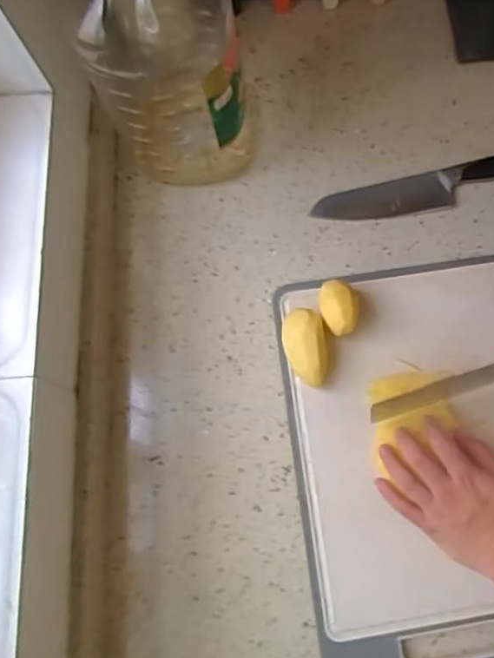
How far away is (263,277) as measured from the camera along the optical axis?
67.9 cm

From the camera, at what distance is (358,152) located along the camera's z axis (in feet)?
2.331

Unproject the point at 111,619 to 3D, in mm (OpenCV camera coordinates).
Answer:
(-129, 284, 594)

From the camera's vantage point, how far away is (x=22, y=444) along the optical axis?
1.675 ft

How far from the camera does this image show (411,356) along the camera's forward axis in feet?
2.027

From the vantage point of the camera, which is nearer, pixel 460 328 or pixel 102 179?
pixel 460 328

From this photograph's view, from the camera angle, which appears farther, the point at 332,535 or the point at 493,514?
the point at 332,535

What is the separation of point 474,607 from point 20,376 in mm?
483

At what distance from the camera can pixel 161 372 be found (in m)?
0.663

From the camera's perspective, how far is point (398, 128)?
710 mm

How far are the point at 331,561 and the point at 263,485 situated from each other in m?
0.103

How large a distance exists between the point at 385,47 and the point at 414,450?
553 millimetres

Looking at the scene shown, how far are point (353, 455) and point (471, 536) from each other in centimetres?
14.1

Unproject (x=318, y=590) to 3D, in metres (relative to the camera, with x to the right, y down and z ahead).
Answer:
(0.073, 0.259, 0.570)

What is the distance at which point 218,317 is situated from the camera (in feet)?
2.205

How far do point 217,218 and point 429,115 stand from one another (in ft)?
1.019

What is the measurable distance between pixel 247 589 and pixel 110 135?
20.88 inches

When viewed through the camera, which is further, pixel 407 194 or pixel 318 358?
pixel 407 194

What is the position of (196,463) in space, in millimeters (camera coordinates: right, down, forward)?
(-51, 143, 631)

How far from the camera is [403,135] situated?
0.707m

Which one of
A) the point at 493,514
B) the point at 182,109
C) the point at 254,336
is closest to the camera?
the point at 493,514

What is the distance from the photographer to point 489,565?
521 millimetres

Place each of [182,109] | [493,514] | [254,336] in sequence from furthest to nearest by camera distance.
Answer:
1. [254,336]
2. [182,109]
3. [493,514]
